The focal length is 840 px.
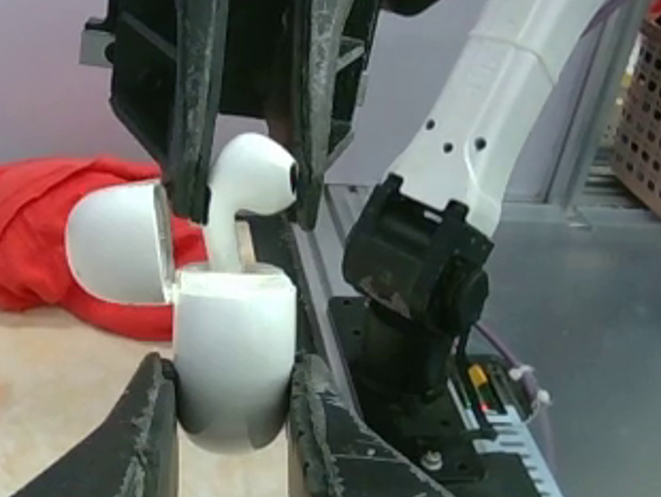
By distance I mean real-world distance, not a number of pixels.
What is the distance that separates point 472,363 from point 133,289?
539 mm

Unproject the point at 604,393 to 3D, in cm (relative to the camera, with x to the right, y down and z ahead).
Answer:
(20.3, 10.9, 64.6)

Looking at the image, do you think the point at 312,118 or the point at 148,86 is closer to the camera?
the point at 312,118

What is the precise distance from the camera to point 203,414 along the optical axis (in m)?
0.132

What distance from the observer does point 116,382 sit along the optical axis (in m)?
0.566

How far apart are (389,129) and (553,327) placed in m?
0.264

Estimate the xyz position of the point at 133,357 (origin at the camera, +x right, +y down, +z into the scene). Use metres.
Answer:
(-0.143, 0.079, 0.593)

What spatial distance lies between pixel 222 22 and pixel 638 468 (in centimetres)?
51.0

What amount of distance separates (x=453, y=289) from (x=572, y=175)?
1.417 feet

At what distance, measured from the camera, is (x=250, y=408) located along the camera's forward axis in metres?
0.131

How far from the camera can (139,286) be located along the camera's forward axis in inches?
5.22

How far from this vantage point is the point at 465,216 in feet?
1.679

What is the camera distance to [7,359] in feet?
1.856

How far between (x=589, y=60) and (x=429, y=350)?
0.422m

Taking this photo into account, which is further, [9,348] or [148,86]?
[9,348]

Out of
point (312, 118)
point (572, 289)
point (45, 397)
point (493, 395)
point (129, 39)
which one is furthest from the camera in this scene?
point (572, 289)

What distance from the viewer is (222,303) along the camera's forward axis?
5.03 inches

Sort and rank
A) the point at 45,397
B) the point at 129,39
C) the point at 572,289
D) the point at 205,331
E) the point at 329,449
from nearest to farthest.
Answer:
the point at 329,449 < the point at 205,331 < the point at 129,39 < the point at 45,397 < the point at 572,289

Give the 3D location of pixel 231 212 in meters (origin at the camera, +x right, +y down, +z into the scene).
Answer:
(-0.018, -0.007, 0.151)

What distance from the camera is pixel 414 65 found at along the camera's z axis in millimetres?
826

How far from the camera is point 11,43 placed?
2.402ft

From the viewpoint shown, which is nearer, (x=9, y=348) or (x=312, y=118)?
(x=312, y=118)

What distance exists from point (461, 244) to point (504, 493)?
159mm
